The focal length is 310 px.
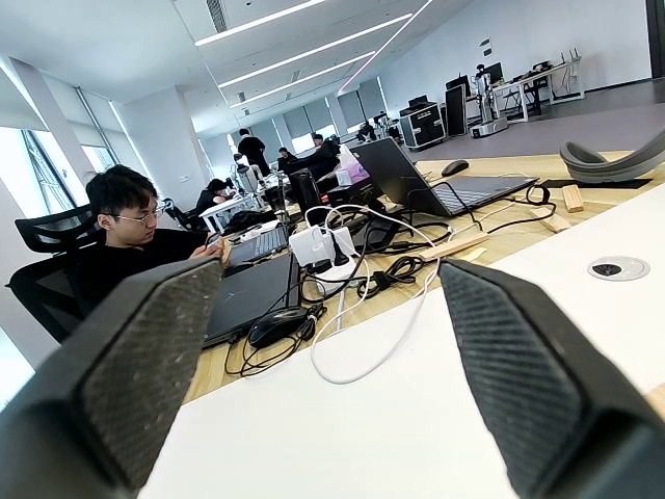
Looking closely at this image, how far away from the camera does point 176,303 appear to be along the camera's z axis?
7.5cm

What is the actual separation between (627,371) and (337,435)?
0.856ft

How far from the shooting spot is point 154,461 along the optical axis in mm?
66

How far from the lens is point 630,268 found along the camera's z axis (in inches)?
14.72

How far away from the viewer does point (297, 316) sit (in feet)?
1.732

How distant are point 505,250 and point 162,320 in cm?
57.2

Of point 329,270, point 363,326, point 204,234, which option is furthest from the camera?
point 204,234

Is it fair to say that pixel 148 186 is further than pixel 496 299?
Yes

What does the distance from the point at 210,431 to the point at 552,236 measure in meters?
0.569

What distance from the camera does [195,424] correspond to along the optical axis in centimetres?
40.4

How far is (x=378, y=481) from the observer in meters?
0.258

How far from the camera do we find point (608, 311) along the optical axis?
33.0cm

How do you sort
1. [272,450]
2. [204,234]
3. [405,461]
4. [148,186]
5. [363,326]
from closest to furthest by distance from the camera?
[405,461], [272,450], [363,326], [148,186], [204,234]

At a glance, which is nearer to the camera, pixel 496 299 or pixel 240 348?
pixel 496 299

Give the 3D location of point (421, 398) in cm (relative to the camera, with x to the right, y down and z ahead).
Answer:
(9.1, 14.2, 31.5)

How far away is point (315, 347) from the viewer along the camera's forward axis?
1.507 ft

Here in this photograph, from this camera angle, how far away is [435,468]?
251 mm

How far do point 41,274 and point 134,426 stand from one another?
1.337 m

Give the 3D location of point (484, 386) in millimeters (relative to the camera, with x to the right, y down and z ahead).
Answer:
(36, 30, 73)

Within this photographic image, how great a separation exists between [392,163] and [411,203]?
139mm

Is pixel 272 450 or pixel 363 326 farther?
pixel 363 326

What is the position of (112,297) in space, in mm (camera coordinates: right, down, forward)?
(-46, 9, 66)

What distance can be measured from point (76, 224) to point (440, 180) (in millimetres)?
1329
